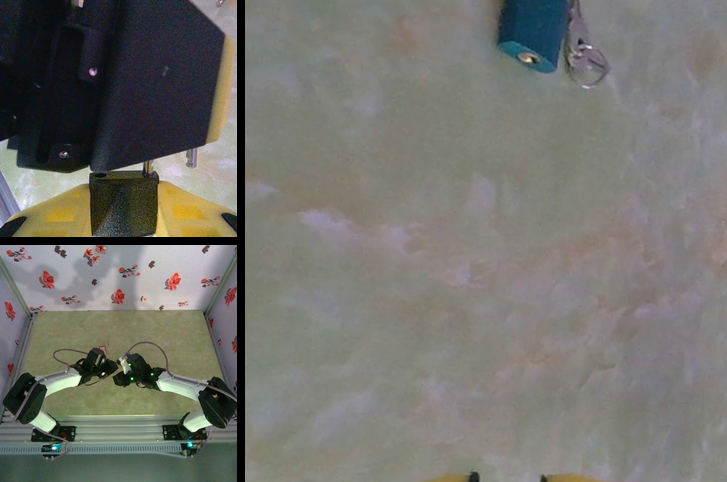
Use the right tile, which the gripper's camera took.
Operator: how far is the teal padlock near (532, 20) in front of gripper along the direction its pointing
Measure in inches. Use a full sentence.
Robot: Projected onto the approach axis, the distance from the fingertips to the teal padlock near (532, 20) comes to 5.4 in.
